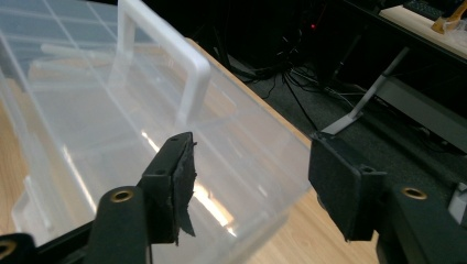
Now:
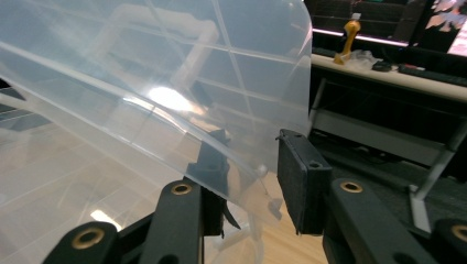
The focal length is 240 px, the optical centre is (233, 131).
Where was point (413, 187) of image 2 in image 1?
[462, 185]
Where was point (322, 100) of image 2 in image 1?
[397, 68]
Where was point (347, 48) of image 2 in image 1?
[458, 14]
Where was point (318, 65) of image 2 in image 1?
[406, 29]
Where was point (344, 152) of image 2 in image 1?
[400, 128]
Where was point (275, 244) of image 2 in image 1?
[294, 209]
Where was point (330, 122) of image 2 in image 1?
[398, 94]
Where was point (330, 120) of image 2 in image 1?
[399, 92]
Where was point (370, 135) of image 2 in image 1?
[438, 120]
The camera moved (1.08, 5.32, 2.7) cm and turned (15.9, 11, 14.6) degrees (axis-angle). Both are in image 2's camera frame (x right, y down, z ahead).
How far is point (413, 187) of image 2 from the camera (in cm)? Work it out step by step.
Match in image 1: (462, 185)
Lens distortion: small
Corrected for the turn = (462, 185) rotated by (-15.9, -11, -14.6) degrees = (411, 195)
Disparity in y = 195 - 187 = 8 px, too small to triangulate
Depth ≈ 149.9 cm
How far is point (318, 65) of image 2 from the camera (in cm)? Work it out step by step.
Match in image 1: (406, 29)
Lens distortion: small
Corrected for the turn = (406, 29) rotated by (-15.9, -11, -14.6) degrees = (316, 79)
Disparity in y = 79 - 65 = 14 px
Pixels from centre = 79 - 131 = -52 px
Depth = (focal length · move down - pixels from centre · move ahead) / disparity = (240 · 5.32 - (-52) · 2.7) / 14 = (1276.8 - (-140.4)) / 14 = 1417.2 / 14 = 101.2 cm
